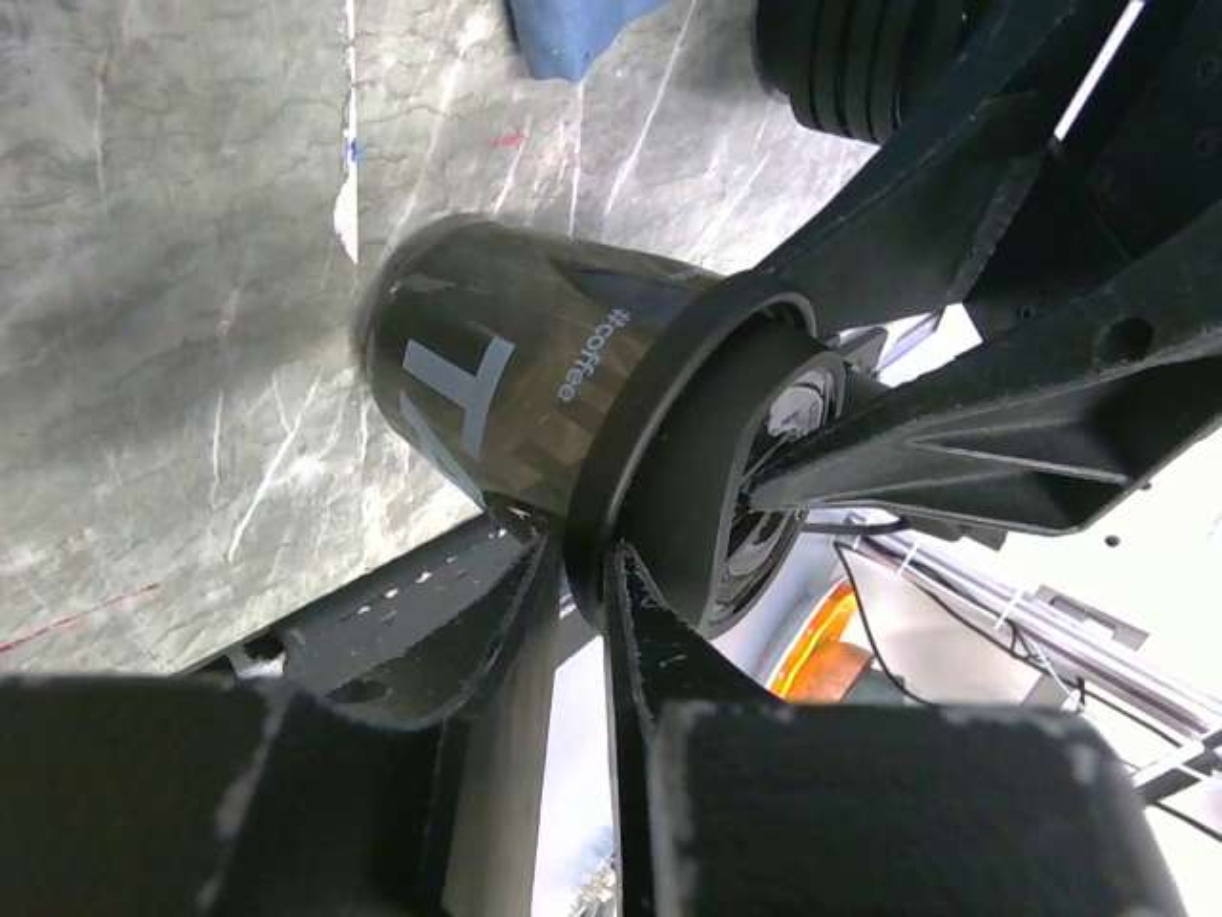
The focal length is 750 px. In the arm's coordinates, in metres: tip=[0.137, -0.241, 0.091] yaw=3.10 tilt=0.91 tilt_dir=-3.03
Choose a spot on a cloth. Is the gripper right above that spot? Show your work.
Cloth: pixel (562, 33)
Where the gripper would land: (515, 511)
Offset right in the image ≈ 0.074 m
Offset up in the image ≈ 0.069 m
Image right, in the arm's axes = (cos(yaw), sin(yaw)) = (cos(3.10), sin(3.10)) = (-0.999, 0.042)
Image up, in the arm's axes = (-sin(yaw), cos(yaw)) = (-0.042, -0.999)
Move = offset right · image right + offset up · image up = 0.074 · (-0.999, 0.042) + 0.069 · (-0.042, -0.999) = (-0.077, -0.066) m
New position = tip + move = (0.137, -0.241) + (-0.077, -0.066) = (0.060, -0.307) m
Length of the move = √((-0.077)² + (-0.066)²) = 0.101 m
Lined up (within 0.02 m)? 0.101 ≥ 0.02, so no
